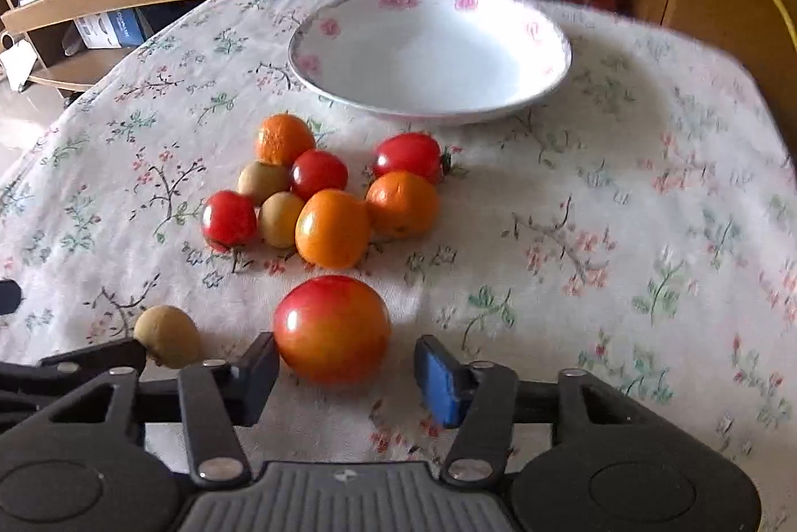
> What's the grasp width for the small orange seen at (403, 202) in cm?
3.1
> Need depth of the red tomato seen at (317, 169) from the camera. [cm]
20.6
> Which one's nearer, the white floral plate or the small tan round fruit seen at (165, 328)?
small tan round fruit
